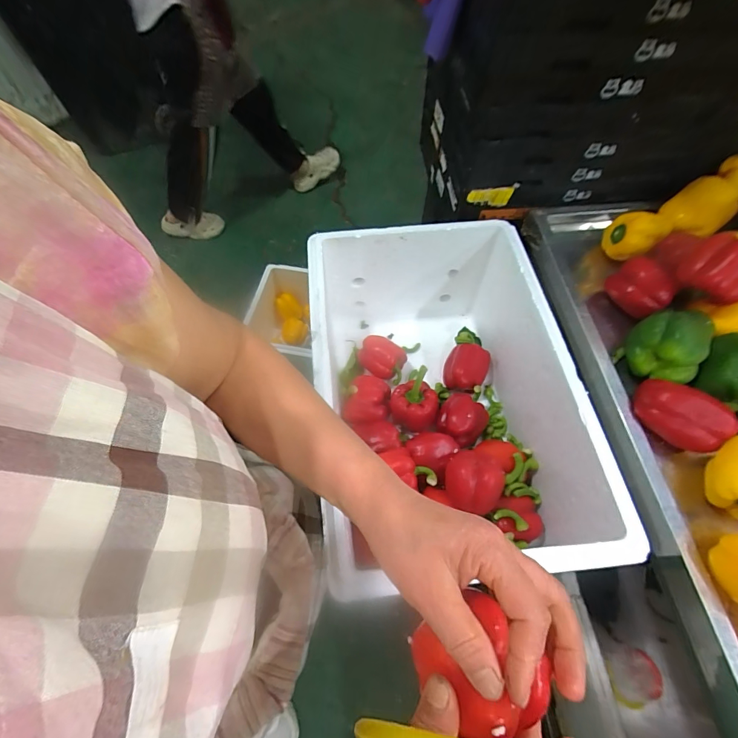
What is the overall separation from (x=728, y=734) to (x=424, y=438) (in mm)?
789

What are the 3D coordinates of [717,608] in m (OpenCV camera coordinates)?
(0.349, 0.240, 0.377)

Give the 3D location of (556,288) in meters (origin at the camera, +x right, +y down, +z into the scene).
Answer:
(0.307, -0.132, 0.616)

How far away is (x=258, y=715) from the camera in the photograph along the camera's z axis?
30.7 cm

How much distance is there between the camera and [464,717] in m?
0.21

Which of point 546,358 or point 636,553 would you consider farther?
point 546,358

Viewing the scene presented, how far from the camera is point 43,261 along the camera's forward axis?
14.4 centimetres

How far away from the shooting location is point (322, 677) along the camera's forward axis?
977mm

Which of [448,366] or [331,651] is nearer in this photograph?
[448,366]

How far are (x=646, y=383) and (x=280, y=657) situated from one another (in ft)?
1.65

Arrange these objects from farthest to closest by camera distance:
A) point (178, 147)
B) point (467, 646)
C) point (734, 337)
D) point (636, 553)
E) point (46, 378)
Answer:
point (178, 147), point (734, 337), point (636, 553), point (467, 646), point (46, 378)

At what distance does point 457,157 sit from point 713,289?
443mm

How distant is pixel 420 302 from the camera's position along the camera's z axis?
79.6 cm

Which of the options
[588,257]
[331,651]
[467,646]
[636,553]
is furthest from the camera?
[331,651]

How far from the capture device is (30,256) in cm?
14.0

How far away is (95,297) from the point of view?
161 millimetres

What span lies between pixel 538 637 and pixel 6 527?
0.24 meters

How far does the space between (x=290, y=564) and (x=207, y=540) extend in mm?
188

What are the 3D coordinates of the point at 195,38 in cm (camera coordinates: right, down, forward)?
(-48.0, -91.6, 104.4)

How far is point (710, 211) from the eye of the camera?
58.5 centimetres

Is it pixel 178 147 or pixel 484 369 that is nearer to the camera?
pixel 484 369

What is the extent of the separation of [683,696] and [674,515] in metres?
0.65

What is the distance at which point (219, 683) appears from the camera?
0.620ft
